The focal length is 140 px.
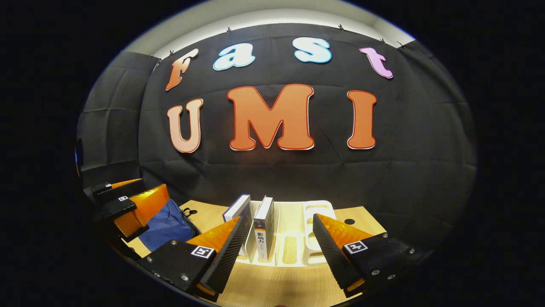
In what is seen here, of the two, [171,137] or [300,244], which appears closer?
[300,244]

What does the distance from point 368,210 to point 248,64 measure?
109.3 cm

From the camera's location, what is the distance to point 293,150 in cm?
55.9

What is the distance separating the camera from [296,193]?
24.73 inches

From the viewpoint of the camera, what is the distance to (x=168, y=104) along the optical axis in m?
0.565

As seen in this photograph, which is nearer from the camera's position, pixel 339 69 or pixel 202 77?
pixel 339 69

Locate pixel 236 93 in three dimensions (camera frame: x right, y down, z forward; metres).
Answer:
(-0.163, -0.313, 0.520)

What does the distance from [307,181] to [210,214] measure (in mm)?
567

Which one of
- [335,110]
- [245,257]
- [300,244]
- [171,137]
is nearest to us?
[245,257]

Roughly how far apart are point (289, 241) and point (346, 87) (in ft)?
2.512

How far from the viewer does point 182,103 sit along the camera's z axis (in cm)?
55.8

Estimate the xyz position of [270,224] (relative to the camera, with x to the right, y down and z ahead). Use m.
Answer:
(-0.012, 0.236, 0.373)

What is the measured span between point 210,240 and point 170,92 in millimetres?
891

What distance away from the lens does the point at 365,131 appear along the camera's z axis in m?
0.494

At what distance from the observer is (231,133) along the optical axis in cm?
57.2

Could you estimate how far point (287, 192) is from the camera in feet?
2.074

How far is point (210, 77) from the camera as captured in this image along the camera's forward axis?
1.694 feet

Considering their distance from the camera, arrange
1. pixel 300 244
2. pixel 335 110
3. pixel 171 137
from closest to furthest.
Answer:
1. pixel 300 244
2. pixel 335 110
3. pixel 171 137

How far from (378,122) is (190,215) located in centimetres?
112.1

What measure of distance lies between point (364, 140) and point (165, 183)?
1204mm

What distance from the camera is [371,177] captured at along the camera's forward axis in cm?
54.9

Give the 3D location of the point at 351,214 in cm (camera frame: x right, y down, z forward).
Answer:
(40.5, 33.7, 56.9)

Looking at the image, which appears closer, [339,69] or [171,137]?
[339,69]
